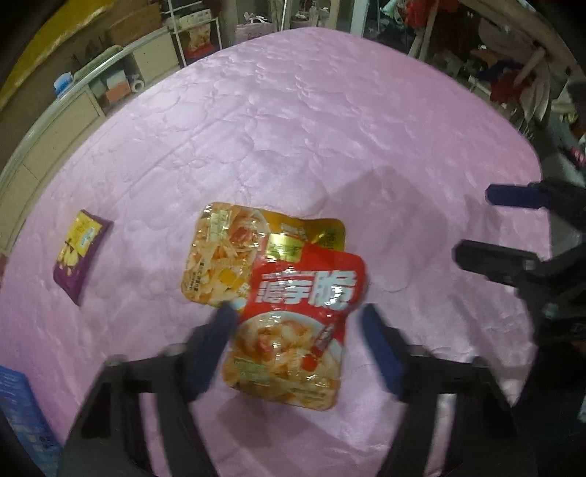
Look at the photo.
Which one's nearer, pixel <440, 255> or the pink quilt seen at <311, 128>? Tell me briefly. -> It's pixel <440, 255>.
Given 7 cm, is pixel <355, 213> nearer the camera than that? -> no
